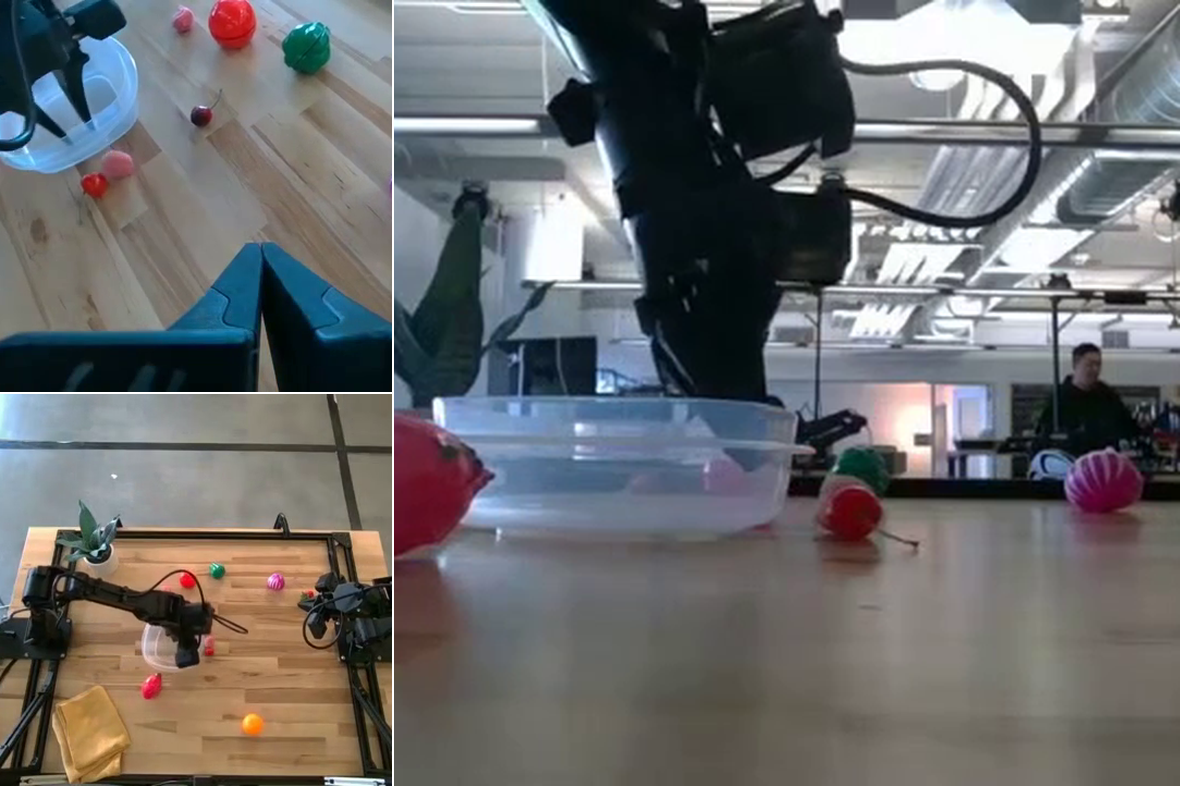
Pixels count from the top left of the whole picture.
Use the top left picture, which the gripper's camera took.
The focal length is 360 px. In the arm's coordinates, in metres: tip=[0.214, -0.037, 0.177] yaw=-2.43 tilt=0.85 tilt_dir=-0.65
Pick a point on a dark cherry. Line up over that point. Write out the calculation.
Dark cherry: pixel (200, 114)
Going straight down, the gripper lands at: (298, 330)
Error right in the image ≈ -0.085 m
Error up in the image ≈ 0.220 m
Image right, in the arm's axes = (cos(yaw), sin(yaw)) = (cos(-2.43), sin(-2.43)) = (-0.757, -0.653)
Image up, in the arm's axes = (-sin(yaw), cos(yaw)) = (0.653, -0.757)
Move = error right × image right + error up × image up = -0.085 × (-0.757, -0.653) + 0.220 × (0.653, -0.757) = (0.208, -0.111) m
New position = tip + move = (0.214, -0.037) + (0.208, -0.111) = (0.422, -0.148) m
Length of the move = √(0.208² + (-0.111)²) = 0.236 m
Lined up to begin with (within 0.02 m)? 0.236 ≥ 0.02, so no
